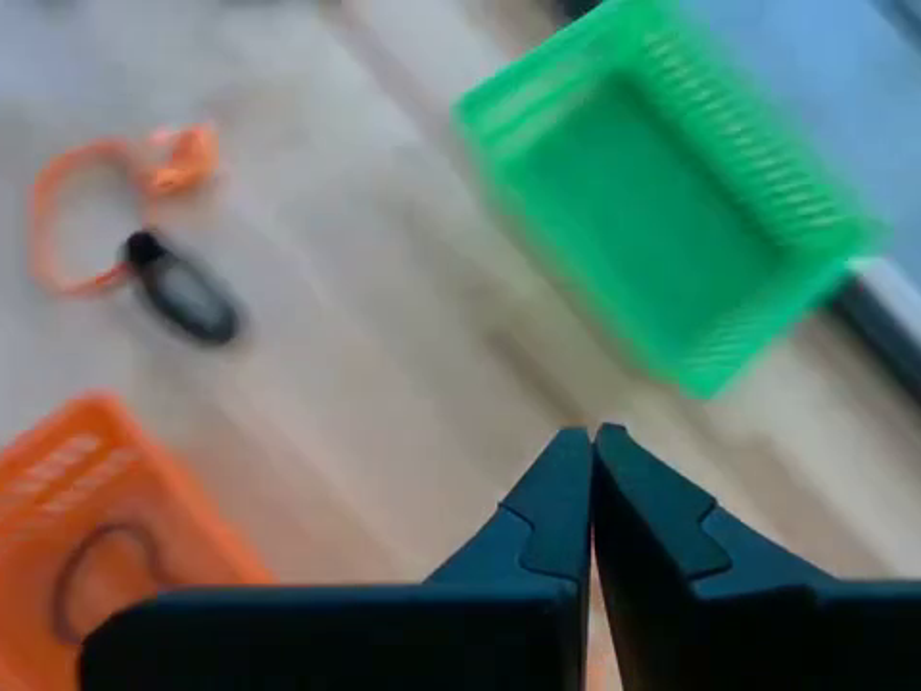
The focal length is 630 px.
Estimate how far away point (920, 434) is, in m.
0.308
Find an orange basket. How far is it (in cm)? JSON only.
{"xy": [45, 538], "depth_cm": 23.2}
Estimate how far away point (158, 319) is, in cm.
26.0
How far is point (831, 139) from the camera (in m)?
1.172
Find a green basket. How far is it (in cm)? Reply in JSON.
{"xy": [668, 192], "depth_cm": 30.6}
